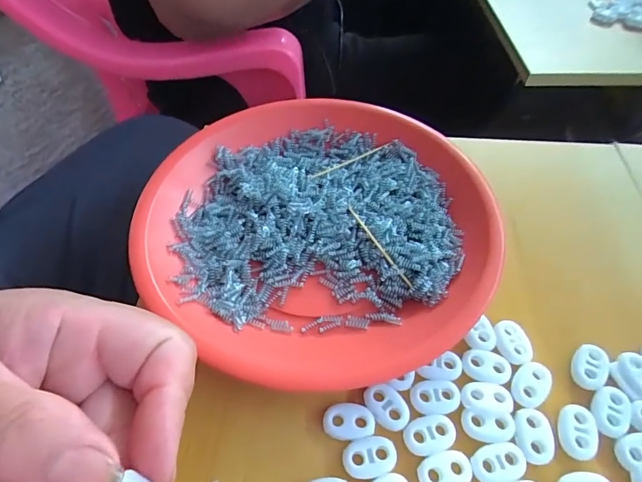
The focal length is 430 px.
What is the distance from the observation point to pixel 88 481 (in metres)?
0.110

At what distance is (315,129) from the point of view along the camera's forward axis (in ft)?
0.938

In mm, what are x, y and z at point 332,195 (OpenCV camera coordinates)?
(7, -27, 255)

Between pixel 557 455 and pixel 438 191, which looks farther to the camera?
pixel 438 191

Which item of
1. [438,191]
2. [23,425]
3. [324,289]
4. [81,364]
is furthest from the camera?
[438,191]

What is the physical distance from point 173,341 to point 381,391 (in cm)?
10.1

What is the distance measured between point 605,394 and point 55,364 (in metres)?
0.222

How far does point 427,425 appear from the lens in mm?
186

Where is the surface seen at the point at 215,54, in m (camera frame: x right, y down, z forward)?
(-0.111, -0.197, 0.451)

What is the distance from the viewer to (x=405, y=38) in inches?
22.88

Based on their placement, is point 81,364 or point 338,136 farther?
point 338,136

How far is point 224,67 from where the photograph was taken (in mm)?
465

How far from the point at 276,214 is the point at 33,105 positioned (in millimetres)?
1355

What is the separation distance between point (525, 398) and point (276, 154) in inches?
7.70

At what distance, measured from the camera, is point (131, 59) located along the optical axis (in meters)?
0.467

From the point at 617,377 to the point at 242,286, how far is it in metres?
0.186

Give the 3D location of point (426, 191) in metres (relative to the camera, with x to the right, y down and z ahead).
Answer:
(0.063, -0.029, 0.255)

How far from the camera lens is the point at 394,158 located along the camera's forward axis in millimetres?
274

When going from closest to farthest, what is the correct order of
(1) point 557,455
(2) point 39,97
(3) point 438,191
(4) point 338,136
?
1. (1) point 557,455
2. (3) point 438,191
3. (4) point 338,136
4. (2) point 39,97

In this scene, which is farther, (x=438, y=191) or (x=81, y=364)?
(x=438, y=191)

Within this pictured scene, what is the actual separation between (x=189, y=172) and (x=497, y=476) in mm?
222

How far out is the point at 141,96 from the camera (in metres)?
0.636

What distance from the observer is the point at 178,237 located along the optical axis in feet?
0.779
